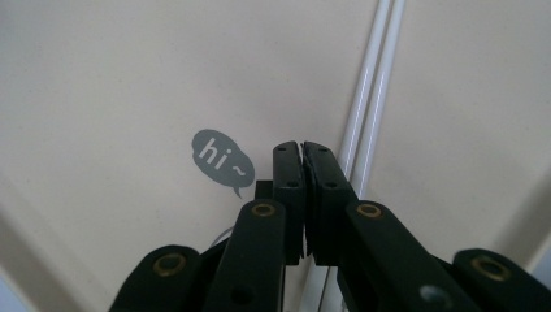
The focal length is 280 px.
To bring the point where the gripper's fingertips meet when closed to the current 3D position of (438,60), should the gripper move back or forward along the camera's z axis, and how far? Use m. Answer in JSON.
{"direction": "forward", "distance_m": 0.018}

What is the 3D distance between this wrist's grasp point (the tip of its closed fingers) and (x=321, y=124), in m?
0.027

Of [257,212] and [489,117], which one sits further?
[489,117]

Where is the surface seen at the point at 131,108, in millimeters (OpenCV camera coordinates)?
(-64, -21, 127)

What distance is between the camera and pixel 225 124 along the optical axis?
0.125 m

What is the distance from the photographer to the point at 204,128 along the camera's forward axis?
12.5 cm

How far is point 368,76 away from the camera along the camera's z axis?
128 millimetres

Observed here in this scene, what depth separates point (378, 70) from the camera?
0.129 meters

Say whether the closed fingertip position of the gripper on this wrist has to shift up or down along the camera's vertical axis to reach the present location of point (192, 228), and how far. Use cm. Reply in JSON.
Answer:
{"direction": "down", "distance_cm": 2.3}

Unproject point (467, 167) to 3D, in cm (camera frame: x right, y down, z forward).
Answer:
(8.2, 0.5, 12.0)

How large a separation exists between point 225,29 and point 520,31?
0.460 feet

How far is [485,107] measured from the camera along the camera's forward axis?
126 mm

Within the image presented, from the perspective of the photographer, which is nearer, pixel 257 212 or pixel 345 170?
pixel 257 212

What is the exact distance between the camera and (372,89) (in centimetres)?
12.7

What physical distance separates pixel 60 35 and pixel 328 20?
12.8cm

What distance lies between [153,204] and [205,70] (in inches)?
2.51

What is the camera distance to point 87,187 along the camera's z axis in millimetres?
120

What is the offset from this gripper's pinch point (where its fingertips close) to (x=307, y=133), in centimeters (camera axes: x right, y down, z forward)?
(0.5, -1.6, 1.2)

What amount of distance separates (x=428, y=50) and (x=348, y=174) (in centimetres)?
7.2

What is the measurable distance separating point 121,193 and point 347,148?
0.098 m

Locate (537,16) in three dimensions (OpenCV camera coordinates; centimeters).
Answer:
(12.5, -6.7, 13.5)

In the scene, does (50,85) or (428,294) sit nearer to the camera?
(428,294)

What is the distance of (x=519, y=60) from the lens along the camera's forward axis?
13.0 cm

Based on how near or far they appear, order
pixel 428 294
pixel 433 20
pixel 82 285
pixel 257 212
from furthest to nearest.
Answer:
pixel 433 20
pixel 82 285
pixel 257 212
pixel 428 294

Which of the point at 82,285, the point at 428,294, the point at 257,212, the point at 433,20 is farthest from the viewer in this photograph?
the point at 433,20

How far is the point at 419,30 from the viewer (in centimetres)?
13.4

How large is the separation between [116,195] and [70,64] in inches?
2.65
